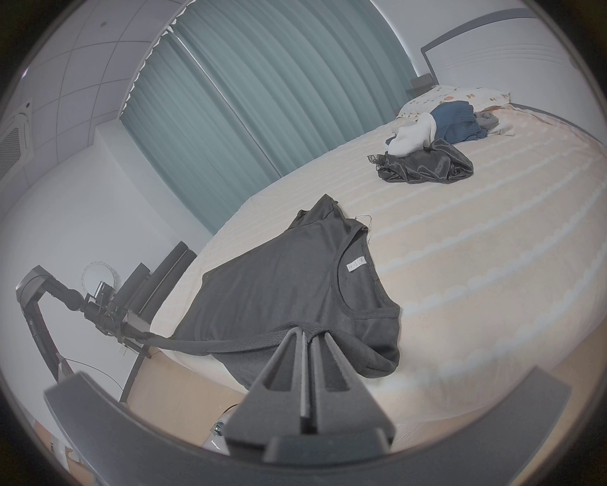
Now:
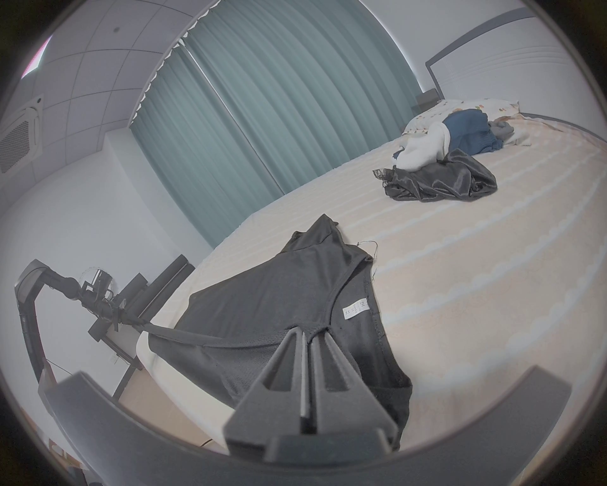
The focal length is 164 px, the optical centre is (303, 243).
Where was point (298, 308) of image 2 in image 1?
[311, 268]
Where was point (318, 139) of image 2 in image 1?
[314, 122]
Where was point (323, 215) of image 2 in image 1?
[325, 195]
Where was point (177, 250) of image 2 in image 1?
[176, 238]
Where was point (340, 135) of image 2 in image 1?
[335, 118]
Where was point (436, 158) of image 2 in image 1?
[423, 145]
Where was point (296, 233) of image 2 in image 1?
[301, 211]
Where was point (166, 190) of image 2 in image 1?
[162, 178]
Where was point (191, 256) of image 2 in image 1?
[191, 242]
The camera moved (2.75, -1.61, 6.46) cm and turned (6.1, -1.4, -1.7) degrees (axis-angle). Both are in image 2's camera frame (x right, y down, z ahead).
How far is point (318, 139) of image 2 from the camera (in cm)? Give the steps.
In image 1: (314, 122)
Lens distortion: too large to triangulate
Depth by eye ≈ 139.0 cm
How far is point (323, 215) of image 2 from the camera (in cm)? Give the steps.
In image 1: (325, 195)
Lens distortion: small
Corrected for the turn = (325, 195) rotated by (-6.1, 1.4, 1.7) degrees = (330, 214)
Parallax in x = 330 - 323 = 7 px, too small to triangulate
Depth by eye ≈ 38.0 cm
